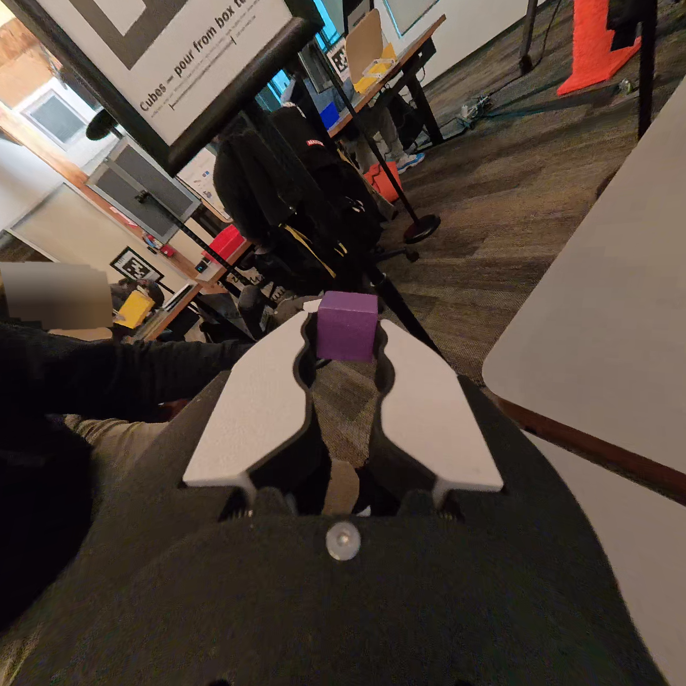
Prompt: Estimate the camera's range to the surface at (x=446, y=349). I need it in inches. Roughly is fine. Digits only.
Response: 44

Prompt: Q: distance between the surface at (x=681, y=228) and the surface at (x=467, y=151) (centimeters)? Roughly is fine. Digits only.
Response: 251

